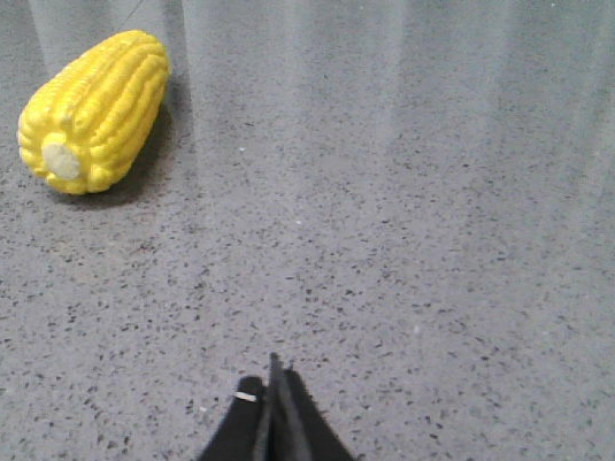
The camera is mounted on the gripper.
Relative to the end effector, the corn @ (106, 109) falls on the left.
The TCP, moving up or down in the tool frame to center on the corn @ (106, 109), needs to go 0.05 m up.
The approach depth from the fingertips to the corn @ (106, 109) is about 0.16 m.
